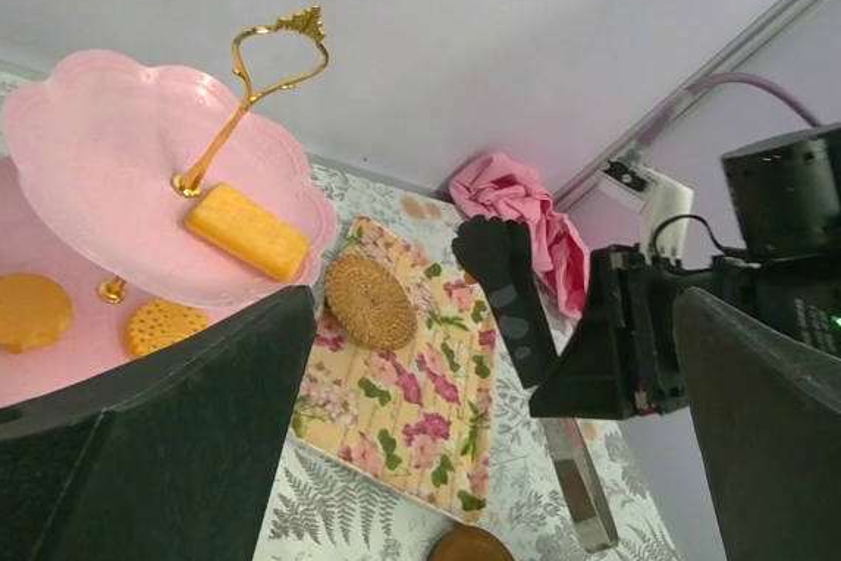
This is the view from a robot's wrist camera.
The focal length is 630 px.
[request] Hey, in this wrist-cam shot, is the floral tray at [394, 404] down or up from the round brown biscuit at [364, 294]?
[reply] down
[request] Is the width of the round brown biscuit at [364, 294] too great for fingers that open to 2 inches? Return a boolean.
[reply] true
